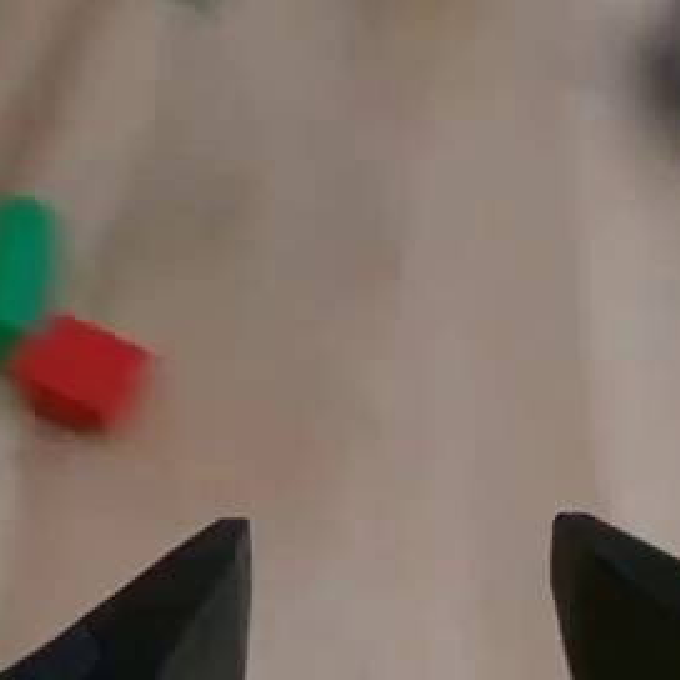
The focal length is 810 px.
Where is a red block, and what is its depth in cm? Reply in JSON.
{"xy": [78, 368], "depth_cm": 26.4}
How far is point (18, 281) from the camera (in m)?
0.28
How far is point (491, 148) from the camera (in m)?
0.37
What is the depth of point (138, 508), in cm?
25.9
